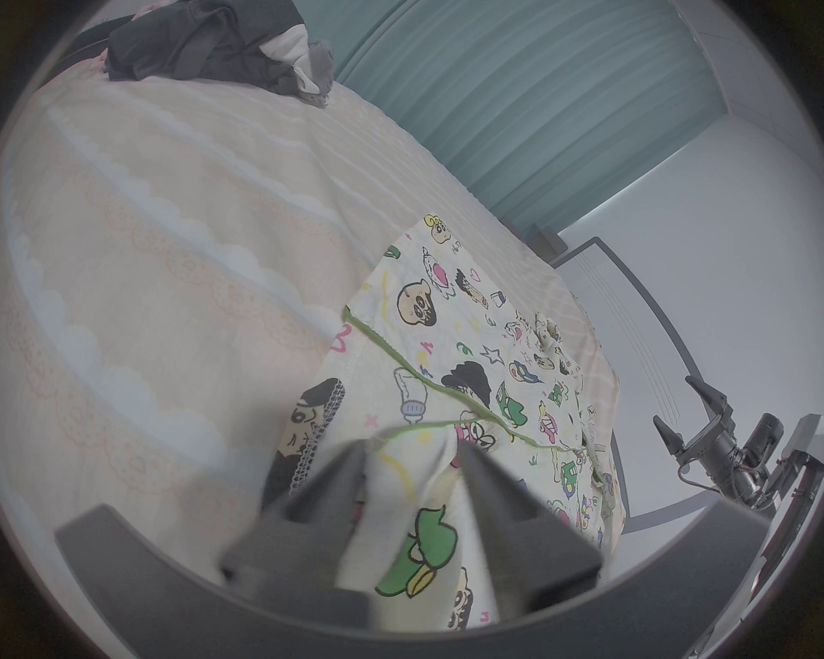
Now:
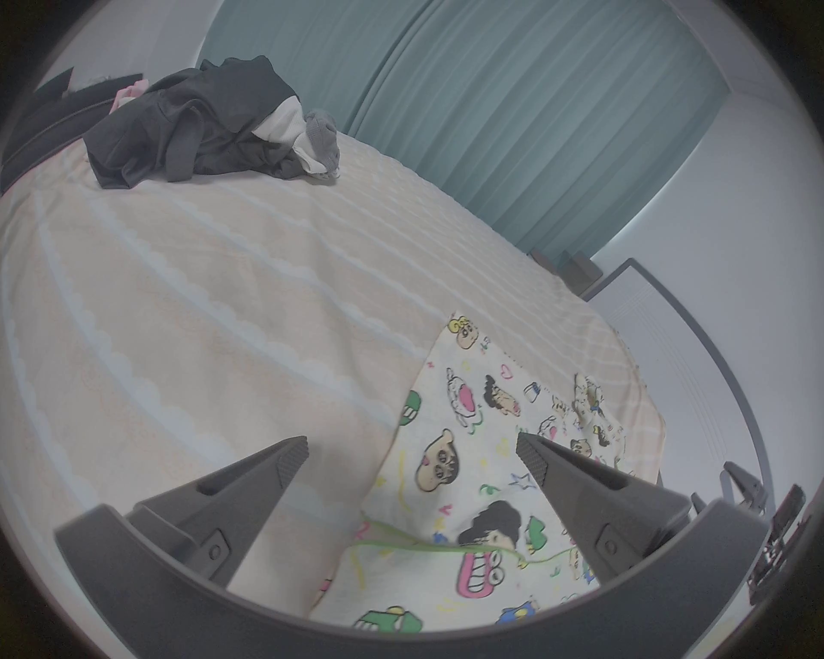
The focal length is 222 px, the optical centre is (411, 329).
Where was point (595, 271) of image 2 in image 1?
[560, 245]
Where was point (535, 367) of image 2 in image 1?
[501, 287]
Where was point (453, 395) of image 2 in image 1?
[428, 267]
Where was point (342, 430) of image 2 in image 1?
[325, 246]
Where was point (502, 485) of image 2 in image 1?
[475, 351]
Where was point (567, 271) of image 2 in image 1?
[534, 242]
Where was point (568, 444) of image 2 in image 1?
[531, 355]
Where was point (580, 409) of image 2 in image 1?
[541, 334]
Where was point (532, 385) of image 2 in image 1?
[498, 293]
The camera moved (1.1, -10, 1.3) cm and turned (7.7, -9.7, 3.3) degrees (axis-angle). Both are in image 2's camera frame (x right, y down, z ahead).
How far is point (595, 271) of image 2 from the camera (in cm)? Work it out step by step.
Same point in image 1: (560, 245)
Lens distortion: too large to triangulate
Depth ≈ 117.0 cm
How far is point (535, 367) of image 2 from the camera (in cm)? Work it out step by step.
Same point in image 1: (501, 287)
Lens distortion: too large to triangulate
Depth ≈ 34.9 cm
